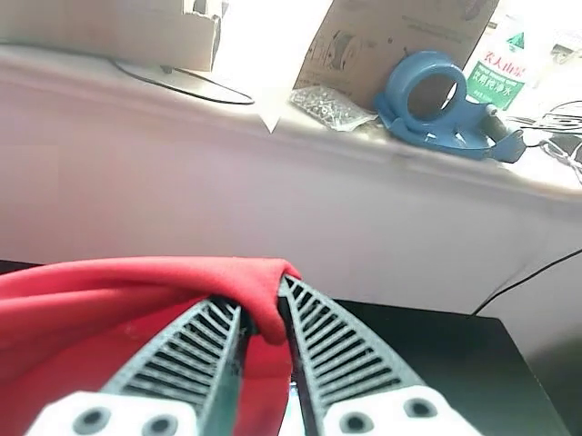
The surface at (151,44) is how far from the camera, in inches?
The surface at (151,44) lies at roughly 14.4 inches from the camera.
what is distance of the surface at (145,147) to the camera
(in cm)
The z-distance from the camera to the surface at (145,147) is 40.7 centimeters.
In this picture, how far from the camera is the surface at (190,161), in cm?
The distance between the lens and the surface at (190,161) is 42.0 centimeters.
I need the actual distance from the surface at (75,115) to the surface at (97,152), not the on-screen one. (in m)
A string stretched from the surface at (75,115) to the surface at (97,152) would measure 0.040 meters.
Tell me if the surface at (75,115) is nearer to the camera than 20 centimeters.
no
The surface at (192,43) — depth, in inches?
Seen from the camera, the surface at (192,43) lies at a depth of 14.5 inches.
